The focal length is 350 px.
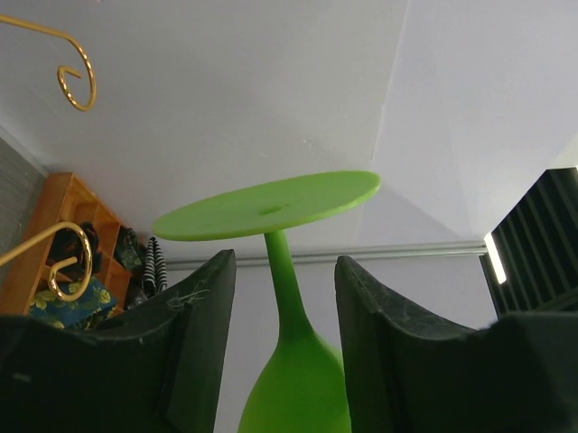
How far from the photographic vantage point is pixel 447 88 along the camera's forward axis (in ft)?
1.693

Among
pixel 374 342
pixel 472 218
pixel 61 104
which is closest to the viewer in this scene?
pixel 374 342

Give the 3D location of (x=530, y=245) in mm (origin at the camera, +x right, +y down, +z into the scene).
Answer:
(1743, 202, 2525)

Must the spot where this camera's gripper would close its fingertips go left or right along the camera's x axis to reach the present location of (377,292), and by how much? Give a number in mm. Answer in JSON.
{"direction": "right", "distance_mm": 27}

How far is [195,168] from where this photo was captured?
647 mm

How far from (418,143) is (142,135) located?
0.466 metres

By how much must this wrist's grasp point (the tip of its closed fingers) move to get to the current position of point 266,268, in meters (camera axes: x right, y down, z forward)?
(-0.059, 0.123, 0.831)

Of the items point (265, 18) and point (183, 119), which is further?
point (183, 119)

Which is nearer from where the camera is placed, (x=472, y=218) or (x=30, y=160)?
(x=30, y=160)

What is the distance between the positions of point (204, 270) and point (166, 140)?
51.5 centimetres

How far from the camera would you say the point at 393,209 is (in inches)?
31.59

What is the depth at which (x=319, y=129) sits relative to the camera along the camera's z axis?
577mm

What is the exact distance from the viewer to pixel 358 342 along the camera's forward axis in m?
0.098

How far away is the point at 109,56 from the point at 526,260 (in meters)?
2.953

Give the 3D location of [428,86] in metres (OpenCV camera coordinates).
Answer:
(0.202, -0.191, 0.510)

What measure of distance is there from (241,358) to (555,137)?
0.805 metres

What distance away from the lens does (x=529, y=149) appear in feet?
2.098

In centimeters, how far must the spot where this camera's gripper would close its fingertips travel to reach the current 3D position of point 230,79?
40.3

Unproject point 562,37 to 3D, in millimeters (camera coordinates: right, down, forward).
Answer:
(353, -233, 453)

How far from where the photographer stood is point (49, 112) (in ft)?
1.696

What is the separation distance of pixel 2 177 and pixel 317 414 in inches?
23.71

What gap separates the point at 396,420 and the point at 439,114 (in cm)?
57.0

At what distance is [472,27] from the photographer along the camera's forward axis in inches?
17.13

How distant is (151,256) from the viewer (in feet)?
2.682

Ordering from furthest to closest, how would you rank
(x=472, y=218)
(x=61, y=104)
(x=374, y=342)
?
(x=472, y=218) > (x=61, y=104) > (x=374, y=342)

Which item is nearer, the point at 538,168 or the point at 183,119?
the point at 183,119

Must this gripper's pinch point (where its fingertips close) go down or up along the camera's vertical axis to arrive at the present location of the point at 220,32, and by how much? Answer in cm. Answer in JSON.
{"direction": "up", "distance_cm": 24.2}
